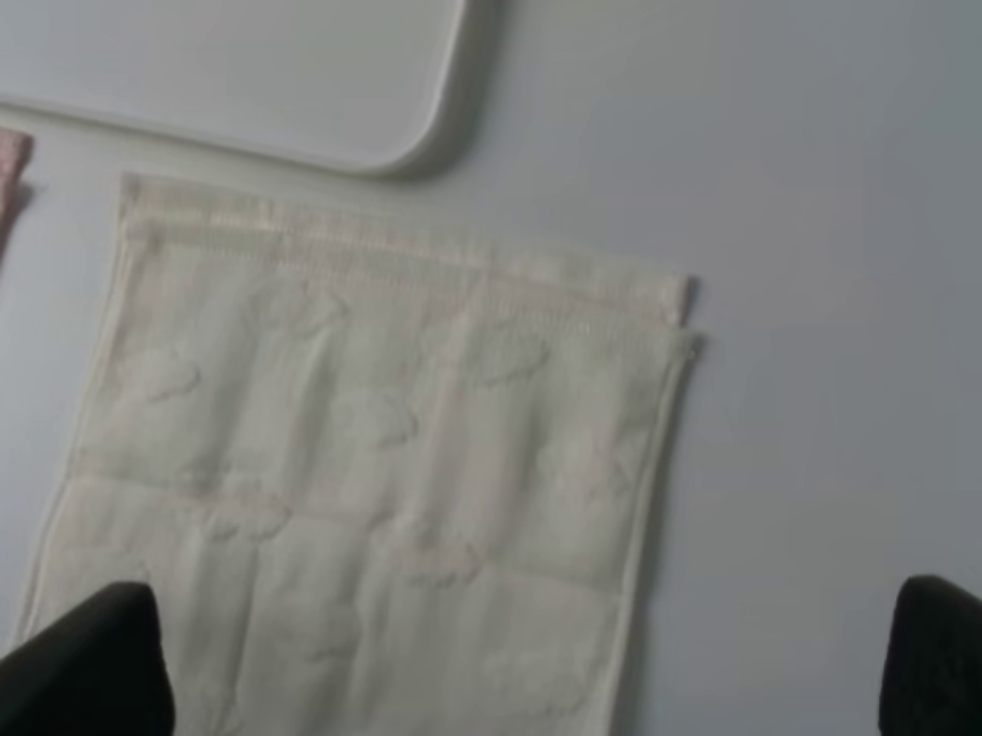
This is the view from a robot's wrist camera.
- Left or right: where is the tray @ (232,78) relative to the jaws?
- Looks like left.
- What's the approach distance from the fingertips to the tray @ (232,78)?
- About 351 mm.
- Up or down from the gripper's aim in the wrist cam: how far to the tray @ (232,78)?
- Approximately 31 mm up.
